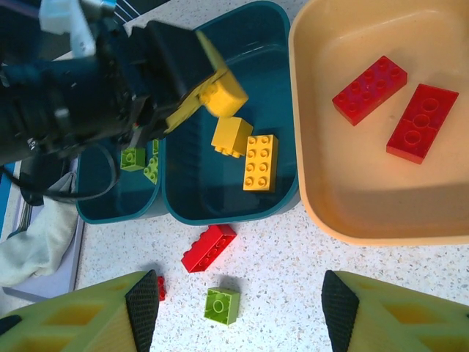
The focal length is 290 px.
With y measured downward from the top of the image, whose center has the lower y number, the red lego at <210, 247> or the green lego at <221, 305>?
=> the red lego
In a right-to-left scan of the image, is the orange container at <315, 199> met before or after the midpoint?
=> before
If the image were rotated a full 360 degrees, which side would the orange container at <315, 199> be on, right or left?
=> right
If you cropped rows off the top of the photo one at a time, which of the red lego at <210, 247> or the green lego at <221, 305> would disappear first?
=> the red lego
